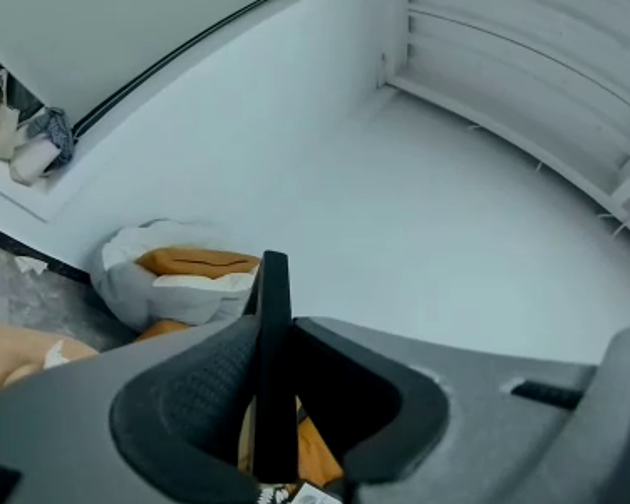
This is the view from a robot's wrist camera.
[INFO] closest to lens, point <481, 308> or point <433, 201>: Point <481, 308>.
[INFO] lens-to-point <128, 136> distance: 0.83 metres.
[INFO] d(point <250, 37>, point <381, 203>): 1.23 metres.
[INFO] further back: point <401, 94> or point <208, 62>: Point <401, 94>.
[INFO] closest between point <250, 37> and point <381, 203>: Point <250, 37>.
